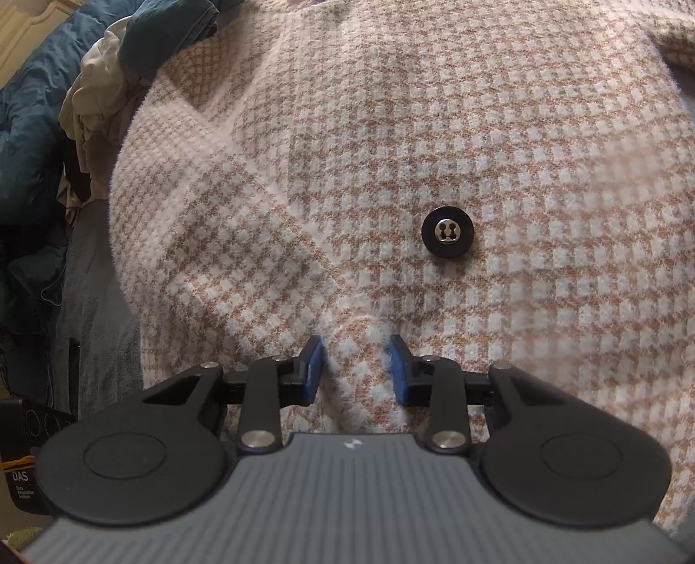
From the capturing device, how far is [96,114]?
32.1cm

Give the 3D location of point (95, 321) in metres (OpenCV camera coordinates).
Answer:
(-0.377, 0.067, 0.371)

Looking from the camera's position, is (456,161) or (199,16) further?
(199,16)

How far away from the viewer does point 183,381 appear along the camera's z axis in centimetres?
8.1

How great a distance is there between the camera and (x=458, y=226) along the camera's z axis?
158mm

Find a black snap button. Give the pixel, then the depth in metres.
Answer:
(448, 233), 0.159 metres

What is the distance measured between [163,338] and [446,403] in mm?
174

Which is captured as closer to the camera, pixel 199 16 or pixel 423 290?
pixel 423 290

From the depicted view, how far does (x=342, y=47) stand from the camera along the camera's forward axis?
0.204m

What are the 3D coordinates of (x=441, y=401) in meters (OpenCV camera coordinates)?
(0.022, 0.031, 0.075)

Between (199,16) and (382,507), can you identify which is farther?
(199,16)

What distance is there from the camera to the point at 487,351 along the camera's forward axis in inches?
5.72

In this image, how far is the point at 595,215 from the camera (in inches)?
5.01

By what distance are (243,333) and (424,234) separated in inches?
4.08

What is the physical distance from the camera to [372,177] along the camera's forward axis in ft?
0.598

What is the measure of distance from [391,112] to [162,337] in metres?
0.198

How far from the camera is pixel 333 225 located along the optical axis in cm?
18.7

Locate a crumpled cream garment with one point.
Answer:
(95, 87)

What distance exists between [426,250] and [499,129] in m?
0.080

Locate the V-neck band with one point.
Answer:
[208,108]
